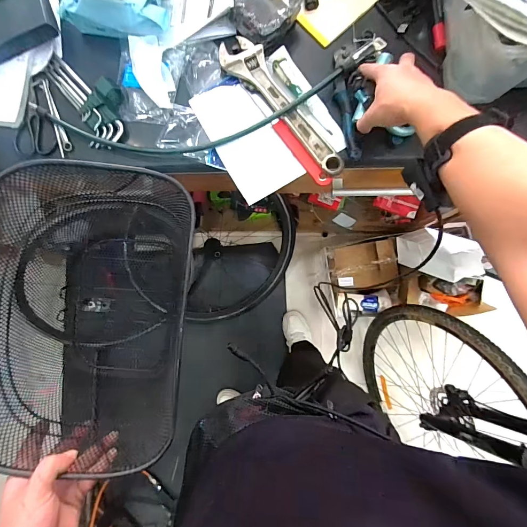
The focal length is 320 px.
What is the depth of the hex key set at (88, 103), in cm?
59.8
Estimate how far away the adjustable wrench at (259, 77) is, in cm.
53.4
